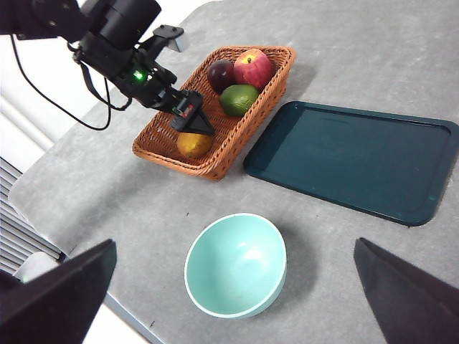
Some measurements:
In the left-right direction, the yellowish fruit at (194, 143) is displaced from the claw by seven centimetres to the left.
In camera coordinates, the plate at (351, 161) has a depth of forty-four centimetres.
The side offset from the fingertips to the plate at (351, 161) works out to sixteen centimetres to the right.
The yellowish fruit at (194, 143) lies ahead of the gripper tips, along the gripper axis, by forty-one centimetres.
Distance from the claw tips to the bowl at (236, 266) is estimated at twenty-nine centimetres.
